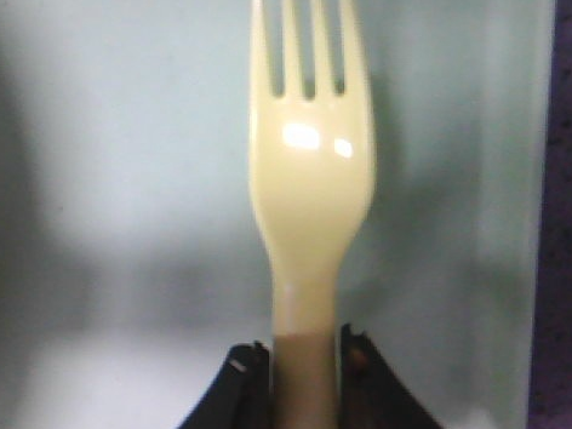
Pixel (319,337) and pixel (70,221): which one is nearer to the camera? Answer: pixel (319,337)
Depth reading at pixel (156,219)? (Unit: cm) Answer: 13.5 cm
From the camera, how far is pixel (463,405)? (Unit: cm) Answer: 13.9 cm
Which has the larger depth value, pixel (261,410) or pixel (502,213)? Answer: pixel (502,213)
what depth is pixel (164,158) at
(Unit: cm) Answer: 13.2 cm
